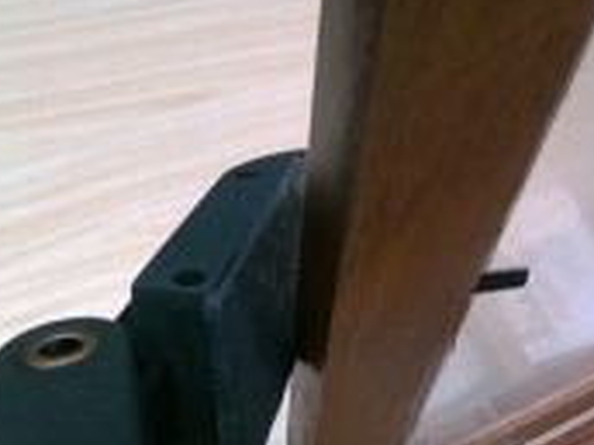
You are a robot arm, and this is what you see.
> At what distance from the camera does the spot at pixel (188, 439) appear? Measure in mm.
About 77 mm
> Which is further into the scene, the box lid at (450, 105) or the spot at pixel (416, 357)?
The spot at pixel (416, 357)
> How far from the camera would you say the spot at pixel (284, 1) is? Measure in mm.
About 376 mm
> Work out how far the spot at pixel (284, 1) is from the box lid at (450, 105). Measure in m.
About 0.334 m
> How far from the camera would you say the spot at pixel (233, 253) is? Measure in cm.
About 7.7 cm
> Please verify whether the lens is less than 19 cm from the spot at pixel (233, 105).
No
